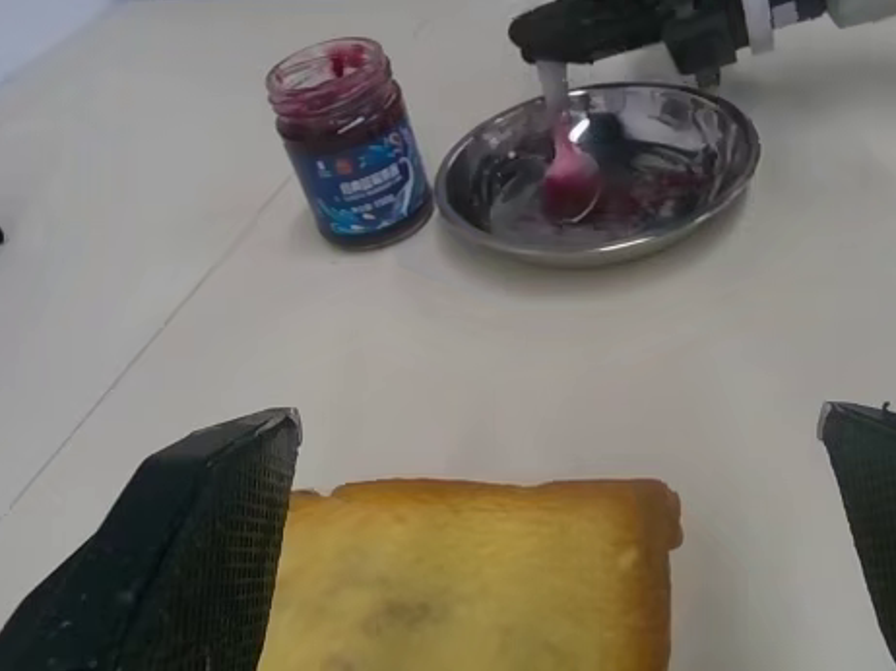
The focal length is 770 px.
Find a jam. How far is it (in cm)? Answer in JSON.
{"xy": [334, 94], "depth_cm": 30.6}
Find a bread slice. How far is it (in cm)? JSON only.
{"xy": [464, 662], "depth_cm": 18.0}
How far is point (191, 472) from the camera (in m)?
0.075
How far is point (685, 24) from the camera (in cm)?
31.8
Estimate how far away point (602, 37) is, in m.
0.337
